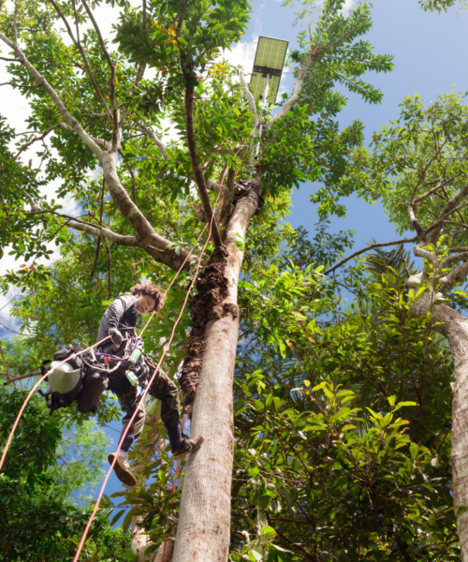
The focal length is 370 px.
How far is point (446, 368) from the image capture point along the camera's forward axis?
398 centimetres

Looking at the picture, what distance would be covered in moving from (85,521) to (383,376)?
401 cm

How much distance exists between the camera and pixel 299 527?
3.02 m

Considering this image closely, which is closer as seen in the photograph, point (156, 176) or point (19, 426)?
point (156, 176)

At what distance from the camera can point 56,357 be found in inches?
93.3

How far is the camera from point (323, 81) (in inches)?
324

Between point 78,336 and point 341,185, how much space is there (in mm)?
6092

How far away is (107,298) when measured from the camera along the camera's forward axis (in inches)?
257

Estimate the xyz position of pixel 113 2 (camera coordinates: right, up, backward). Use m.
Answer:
(-1.36, 3.15, -4.18)

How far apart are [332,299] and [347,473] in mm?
4096

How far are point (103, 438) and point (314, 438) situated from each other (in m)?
11.3

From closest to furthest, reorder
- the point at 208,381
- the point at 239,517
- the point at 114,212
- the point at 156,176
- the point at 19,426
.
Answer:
the point at 208,381, the point at 239,517, the point at 156,176, the point at 19,426, the point at 114,212

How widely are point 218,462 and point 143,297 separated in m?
1.96

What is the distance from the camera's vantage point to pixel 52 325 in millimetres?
7105

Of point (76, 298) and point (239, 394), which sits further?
point (76, 298)

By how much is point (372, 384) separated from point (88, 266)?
6.20 metres

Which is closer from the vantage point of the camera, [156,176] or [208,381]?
[208,381]

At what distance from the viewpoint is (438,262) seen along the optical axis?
4.14 metres

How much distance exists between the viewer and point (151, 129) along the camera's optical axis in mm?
7527

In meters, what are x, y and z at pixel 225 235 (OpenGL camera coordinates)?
(-0.09, 0.47, -3.83)

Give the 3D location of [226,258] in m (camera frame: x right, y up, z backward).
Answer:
(-0.06, 0.21, -3.40)

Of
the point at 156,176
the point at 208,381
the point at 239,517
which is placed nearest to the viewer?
the point at 208,381

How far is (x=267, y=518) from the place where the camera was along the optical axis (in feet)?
8.89
